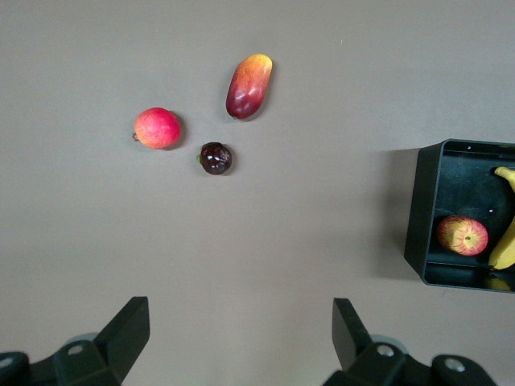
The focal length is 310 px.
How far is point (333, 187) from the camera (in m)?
0.606
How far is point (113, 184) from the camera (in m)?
0.631
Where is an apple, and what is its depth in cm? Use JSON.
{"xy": [462, 235], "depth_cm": 53.6}
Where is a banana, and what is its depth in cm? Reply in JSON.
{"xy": [501, 259], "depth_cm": 56.9}
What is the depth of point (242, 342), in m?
0.654
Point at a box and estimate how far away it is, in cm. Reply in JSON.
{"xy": [456, 182], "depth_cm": 59.1}
